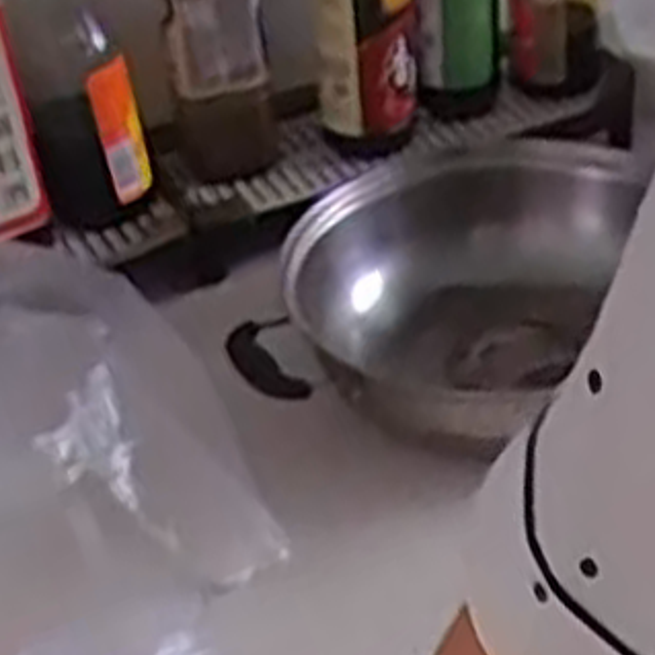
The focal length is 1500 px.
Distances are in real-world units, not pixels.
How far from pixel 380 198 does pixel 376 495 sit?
8.10 inches

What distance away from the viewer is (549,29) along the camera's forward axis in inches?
41.10

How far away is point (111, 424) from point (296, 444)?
145mm

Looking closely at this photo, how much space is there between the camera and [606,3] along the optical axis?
3.559 feet

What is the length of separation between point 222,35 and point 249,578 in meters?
0.343

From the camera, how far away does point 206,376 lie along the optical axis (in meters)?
0.836

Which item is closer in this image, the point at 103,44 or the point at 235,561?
the point at 235,561

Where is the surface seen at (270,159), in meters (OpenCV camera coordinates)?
(-0.038, -0.113, 1.045)

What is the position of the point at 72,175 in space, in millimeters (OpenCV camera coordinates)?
(-161, -95, 993)

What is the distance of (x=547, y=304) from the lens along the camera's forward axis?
921mm

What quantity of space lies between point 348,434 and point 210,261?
166 mm

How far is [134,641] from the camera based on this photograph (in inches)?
28.34

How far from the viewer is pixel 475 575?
29.80 inches

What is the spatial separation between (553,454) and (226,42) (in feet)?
2.029

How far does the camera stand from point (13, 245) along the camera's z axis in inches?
35.98

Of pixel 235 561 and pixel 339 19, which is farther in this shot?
pixel 339 19

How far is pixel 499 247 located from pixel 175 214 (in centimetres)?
20.3

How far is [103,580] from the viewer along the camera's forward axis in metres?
0.725

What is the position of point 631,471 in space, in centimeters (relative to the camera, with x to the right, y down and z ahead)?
(6.6, 3.1, 32.2)

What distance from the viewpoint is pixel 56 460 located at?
723 millimetres
